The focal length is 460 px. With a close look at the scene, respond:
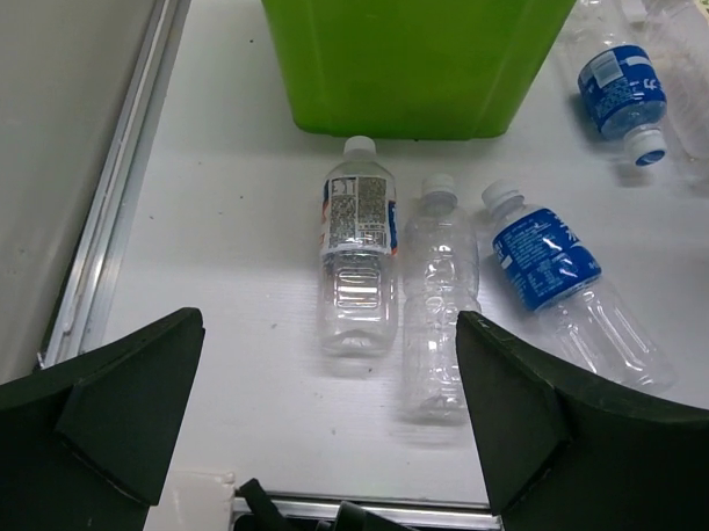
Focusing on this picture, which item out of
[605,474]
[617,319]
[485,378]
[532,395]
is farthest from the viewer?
[617,319]

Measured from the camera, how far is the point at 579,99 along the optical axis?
49.9 cm

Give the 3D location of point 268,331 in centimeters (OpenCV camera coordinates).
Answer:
(-7.7, 5.9, 40.6)

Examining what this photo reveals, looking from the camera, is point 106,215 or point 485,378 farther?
point 106,215

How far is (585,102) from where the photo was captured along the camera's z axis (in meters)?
0.479

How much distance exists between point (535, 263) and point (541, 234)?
0.024 meters

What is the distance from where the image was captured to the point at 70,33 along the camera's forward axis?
45.1 centimetres

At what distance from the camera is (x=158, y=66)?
0.546 m

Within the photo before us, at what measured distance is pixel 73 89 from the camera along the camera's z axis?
0.464m

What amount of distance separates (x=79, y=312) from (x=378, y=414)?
302 mm

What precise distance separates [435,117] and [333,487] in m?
0.346

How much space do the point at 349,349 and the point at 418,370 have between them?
63 mm

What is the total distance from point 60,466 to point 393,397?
32.7 centimetres

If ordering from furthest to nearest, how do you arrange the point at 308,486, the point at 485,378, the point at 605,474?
the point at 308,486, the point at 485,378, the point at 605,474

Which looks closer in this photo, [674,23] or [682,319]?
[682,319]

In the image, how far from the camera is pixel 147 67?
0.545m

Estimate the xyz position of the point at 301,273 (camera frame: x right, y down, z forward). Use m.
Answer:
(-0.050, 0.007, 0.426)

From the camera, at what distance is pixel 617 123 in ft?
1.470

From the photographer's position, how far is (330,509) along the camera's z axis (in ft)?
1.147

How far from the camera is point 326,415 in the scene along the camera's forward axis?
377 mm

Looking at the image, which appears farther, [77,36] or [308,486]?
[77,36]

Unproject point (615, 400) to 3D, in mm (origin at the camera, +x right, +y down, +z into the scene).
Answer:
(43, 22, 75)

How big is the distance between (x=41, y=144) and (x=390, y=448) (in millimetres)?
424
